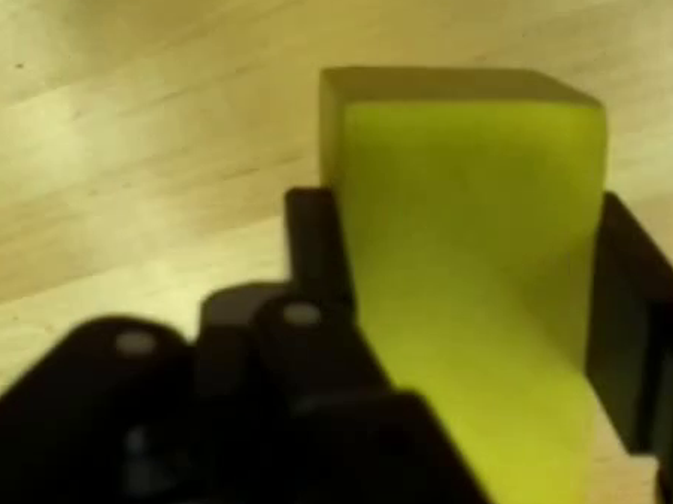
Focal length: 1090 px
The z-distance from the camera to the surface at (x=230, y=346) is 127 mm.
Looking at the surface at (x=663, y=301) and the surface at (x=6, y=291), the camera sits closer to the surface at (x=663, y=301).
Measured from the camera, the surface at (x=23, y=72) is 271 mm away.
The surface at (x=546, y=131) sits 153 mm from the camera.
